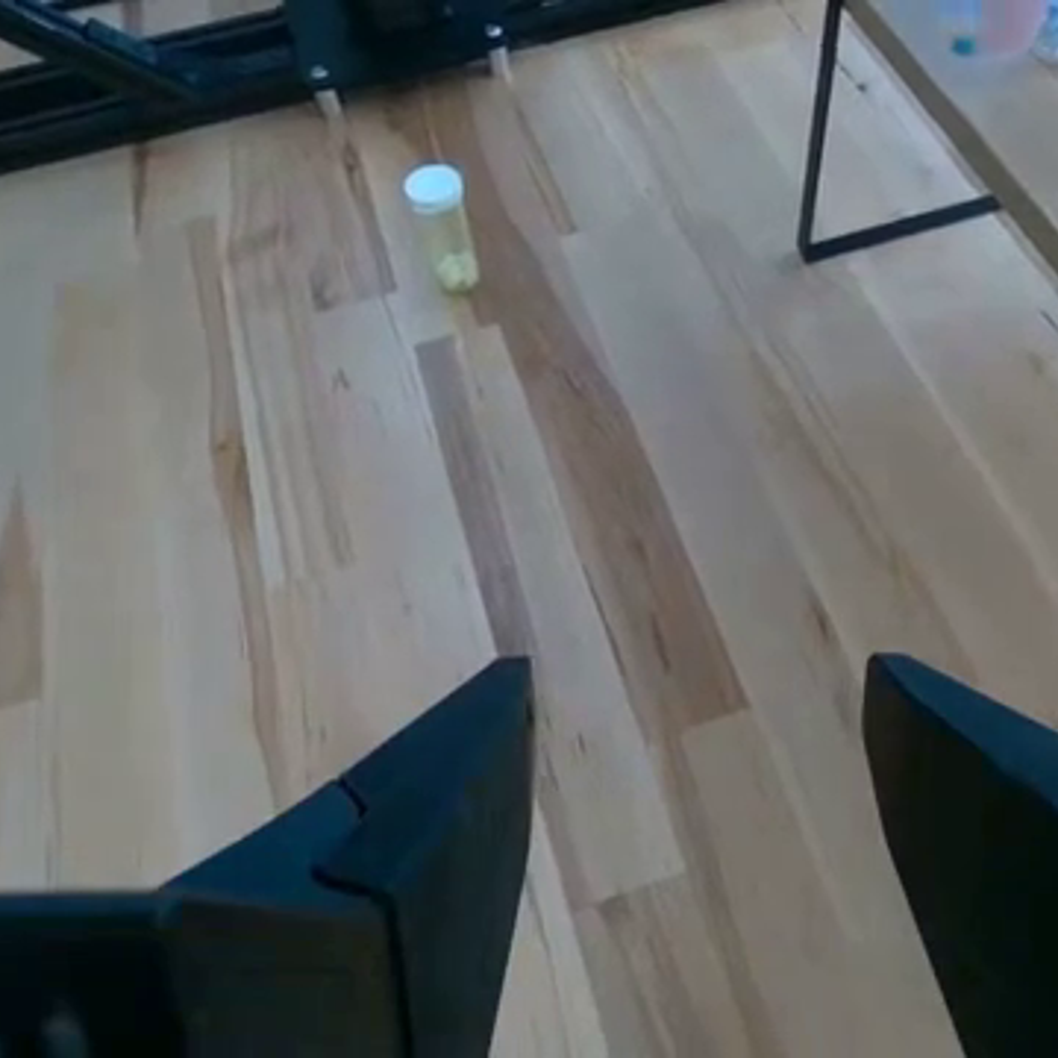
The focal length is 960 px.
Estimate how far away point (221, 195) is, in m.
0.534
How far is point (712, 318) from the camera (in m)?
0.469
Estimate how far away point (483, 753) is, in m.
0.080
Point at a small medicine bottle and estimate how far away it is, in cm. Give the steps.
Location: (433, 186)
Opposite edges: (425, 165), (466, 288)
Apparent span = sqrt((466 - 425)^2 + (288 - 165)^2) = 130 px
True span ≈ 6.3 cm
Depth = focal length * true span / apparent span = 960 * 6.3 / 130 = 46.5 cm
